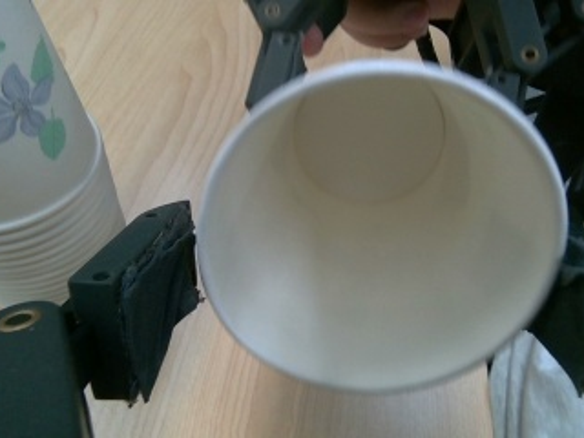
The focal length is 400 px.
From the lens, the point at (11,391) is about 5.0 centimetres away.
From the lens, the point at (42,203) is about 14.0 centimetres away.
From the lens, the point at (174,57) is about 34.7 centimetres away.
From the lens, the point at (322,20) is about 13.6 centimetres away.
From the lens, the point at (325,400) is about 21.3 centimetres away.
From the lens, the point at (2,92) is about 11.0 centimetres away.
